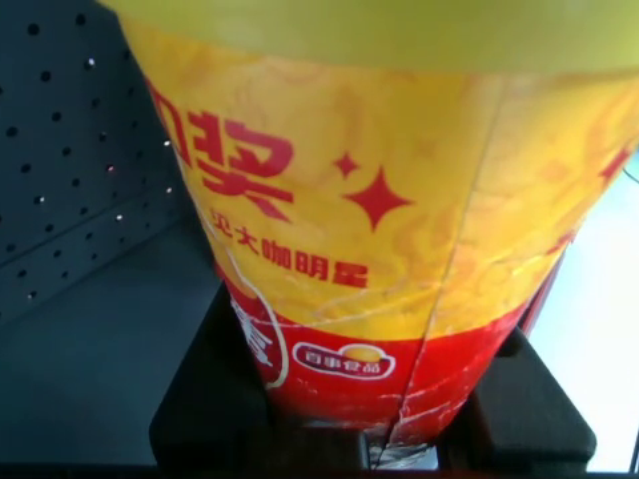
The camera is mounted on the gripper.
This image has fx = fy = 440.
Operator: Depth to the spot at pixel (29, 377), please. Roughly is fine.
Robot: 27cm
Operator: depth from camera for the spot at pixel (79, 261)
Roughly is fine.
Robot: 32cm
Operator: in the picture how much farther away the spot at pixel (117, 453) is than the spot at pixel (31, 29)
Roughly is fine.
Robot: 6cm
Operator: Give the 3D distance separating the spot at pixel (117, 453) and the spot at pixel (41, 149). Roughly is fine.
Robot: 19cm
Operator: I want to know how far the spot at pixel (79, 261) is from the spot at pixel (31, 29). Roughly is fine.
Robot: 17cm
